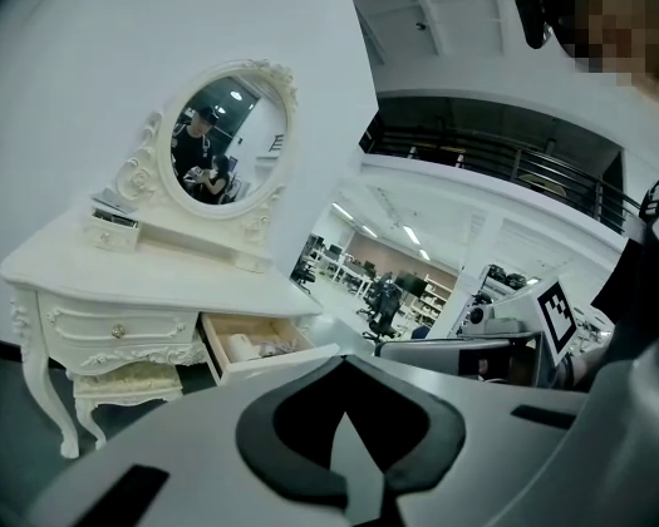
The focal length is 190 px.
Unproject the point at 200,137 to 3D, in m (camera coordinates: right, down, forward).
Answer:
(-0.498, -0.482, 0.574)

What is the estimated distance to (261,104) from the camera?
66.1 cm

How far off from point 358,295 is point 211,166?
5192 mm

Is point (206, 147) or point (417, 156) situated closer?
point (206, 147)

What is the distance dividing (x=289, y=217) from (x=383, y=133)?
3883 millimetres

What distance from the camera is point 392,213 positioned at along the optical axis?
14.827 ft

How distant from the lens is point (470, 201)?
2187mm

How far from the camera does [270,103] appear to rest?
68.1 cm

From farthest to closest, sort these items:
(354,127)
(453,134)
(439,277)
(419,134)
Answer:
1. (439,277)
2. (419,134)
3. (453,134)
4. (354,127)

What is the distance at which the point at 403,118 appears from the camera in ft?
12.856

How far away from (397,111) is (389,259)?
13.599 feet

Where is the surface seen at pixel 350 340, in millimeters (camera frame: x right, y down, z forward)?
(336, 1243, 2896)

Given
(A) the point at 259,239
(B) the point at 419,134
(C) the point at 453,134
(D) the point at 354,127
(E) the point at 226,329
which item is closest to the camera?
(E) the point at 226,329

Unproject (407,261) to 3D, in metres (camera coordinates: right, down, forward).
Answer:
(2.362, -0.062, 5.485)

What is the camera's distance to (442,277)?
503.3 cm

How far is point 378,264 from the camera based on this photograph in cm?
575.3

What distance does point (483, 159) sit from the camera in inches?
91.12

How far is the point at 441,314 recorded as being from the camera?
7.297 feet

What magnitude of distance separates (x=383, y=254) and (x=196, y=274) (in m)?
5.613

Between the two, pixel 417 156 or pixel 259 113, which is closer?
pixel 259 113

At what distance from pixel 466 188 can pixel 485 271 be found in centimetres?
120.2

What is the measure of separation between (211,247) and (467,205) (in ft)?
9.990
